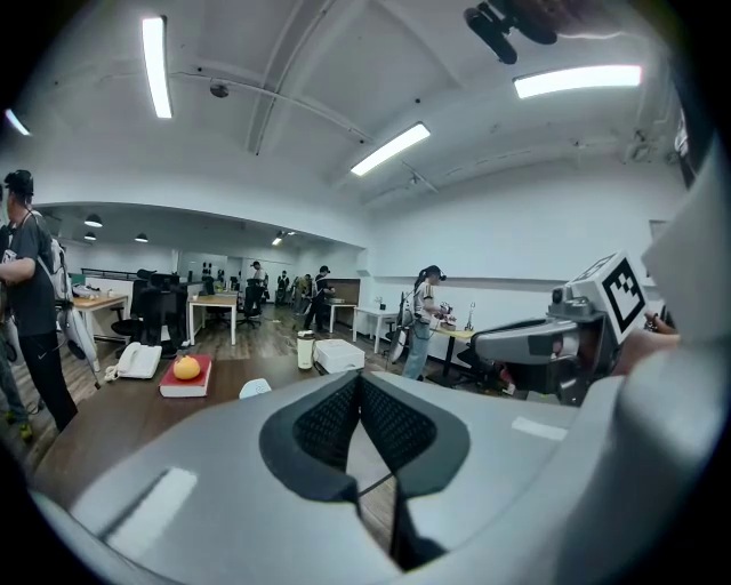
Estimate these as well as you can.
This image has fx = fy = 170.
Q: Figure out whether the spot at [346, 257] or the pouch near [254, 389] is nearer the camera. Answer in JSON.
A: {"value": "pouch near [254, 389]"}
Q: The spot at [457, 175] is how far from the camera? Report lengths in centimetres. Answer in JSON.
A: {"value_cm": 227.7}
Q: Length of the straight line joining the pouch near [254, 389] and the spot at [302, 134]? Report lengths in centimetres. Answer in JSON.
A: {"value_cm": 328.1}
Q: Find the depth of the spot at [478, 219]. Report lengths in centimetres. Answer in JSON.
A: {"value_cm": 222.8}
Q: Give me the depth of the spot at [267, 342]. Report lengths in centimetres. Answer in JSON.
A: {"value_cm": 292.0}
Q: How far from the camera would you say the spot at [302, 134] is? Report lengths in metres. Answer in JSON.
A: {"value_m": 2.089}
